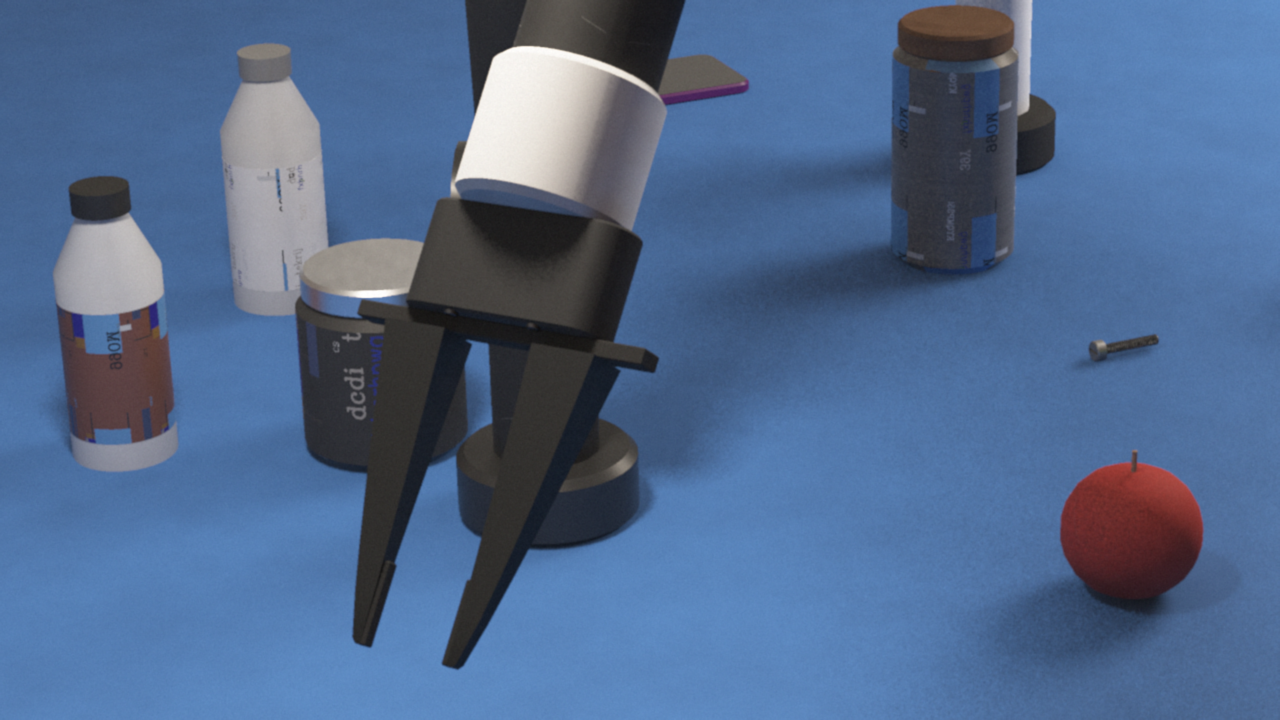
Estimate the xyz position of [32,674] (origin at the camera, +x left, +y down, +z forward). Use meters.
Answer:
(0.270, 0.140, 1.321)

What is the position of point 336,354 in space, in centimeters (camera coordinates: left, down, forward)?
(15.1, -0.3, 148.0)

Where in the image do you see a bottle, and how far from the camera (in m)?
[271,182], 1.673 m

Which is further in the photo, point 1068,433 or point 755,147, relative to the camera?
point 755,147

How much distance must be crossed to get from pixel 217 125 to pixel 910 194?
54.1 centimetres

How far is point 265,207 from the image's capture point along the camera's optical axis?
1.679 metres

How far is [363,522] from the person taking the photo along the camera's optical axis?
3.289 feet

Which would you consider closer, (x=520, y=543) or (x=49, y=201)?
(x=520, y=543)

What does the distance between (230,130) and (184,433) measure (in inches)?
8.05

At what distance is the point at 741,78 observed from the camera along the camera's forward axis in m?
2.066

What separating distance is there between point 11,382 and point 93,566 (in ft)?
0.786

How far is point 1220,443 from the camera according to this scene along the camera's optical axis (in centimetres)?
151.3

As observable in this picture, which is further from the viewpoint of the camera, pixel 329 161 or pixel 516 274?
pixel 329 161

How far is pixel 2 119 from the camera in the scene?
2.049 metres

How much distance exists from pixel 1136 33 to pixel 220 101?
2.180ft

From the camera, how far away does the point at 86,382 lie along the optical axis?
4.916 ft

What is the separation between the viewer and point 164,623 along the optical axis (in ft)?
4.469

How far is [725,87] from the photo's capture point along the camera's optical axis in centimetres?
205.2

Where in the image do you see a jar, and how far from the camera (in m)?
(954, 139), 1.698 m
